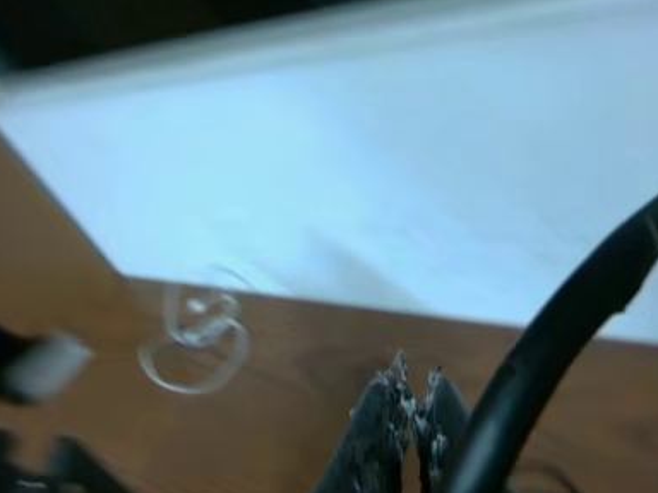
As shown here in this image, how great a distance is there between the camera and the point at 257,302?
2.854 feet

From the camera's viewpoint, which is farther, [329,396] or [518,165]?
[329,396]

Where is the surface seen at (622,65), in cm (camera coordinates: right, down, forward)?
(21.6, -13.3, 38.0)

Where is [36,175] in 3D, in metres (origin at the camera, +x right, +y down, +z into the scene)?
(-0.480, -0.119, 0.986)

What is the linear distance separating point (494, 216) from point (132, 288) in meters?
0.73

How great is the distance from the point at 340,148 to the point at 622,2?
302 mm

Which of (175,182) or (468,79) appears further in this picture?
(175,182)

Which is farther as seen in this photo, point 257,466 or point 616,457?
point 257,466

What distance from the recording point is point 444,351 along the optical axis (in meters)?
0.65

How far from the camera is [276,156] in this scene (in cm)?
64.3

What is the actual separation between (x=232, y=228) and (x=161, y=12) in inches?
11.28

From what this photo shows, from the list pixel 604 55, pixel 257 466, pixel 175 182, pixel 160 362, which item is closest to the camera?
pixel 604 55

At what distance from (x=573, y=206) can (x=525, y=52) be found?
0.497ft

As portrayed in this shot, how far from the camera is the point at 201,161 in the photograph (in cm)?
72.3

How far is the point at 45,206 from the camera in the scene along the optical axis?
1000 millimetres

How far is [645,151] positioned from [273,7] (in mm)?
403

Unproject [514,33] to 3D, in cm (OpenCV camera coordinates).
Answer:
(14.3, -16.5, 40.9)

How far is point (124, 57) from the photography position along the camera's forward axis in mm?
736

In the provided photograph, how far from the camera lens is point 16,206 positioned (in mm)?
965

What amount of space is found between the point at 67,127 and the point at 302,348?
45.7cm

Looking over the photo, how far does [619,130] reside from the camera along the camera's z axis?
0.41 metres

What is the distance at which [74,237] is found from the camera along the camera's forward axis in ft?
3.41

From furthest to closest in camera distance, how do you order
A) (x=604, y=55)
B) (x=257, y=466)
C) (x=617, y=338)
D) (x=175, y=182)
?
(x=175, y=182) → (x=257, y=466) → (x=617, y=338) → (x=604, y=55)
